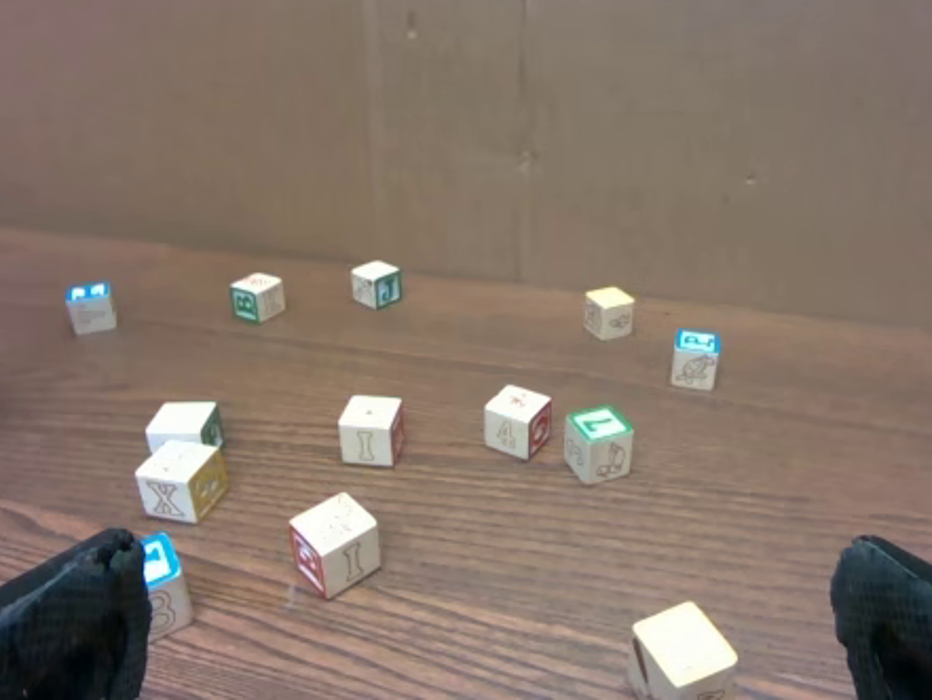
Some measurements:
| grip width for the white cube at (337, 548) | 4.0 cm. |
